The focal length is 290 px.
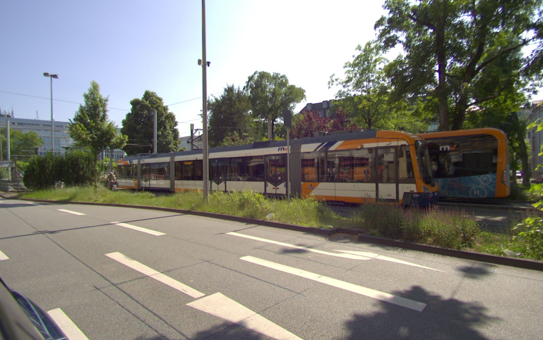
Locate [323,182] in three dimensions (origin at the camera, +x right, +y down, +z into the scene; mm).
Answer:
(2449, 579, 13761)

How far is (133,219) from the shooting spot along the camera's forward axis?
33.4 feet

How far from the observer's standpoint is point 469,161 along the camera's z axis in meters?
13.2

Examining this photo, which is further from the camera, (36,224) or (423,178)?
(423,178)

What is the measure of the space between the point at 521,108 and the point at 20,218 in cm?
2737

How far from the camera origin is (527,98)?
1893cm

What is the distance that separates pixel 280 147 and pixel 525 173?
10.5 meters

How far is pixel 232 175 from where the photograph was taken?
21.2 meters

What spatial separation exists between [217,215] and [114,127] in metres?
12.3

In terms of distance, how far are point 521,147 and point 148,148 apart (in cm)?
4696

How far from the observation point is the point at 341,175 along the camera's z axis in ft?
50.0

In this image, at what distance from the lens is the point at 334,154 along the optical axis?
14263 millimetres

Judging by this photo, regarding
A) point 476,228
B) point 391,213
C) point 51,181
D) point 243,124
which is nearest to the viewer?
point 476,228

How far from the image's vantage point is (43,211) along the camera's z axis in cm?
1250

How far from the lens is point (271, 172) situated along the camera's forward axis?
1660 centimetres

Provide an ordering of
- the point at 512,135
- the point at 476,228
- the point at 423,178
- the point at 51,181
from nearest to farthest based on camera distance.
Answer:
the point at 476,228 → the point at 423,178 → the point at 512,135 → the point at 51,181

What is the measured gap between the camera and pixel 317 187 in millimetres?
13966

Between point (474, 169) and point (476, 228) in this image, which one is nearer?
point (476, 228)

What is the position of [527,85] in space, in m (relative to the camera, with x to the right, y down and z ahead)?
(16.25, -5.19, 18.72)

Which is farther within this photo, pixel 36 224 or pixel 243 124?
pixel 243 124

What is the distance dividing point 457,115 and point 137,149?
43.4m

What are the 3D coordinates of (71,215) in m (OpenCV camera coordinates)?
(-7.68, 1.70, 11.10)

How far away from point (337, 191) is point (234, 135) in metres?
21.6
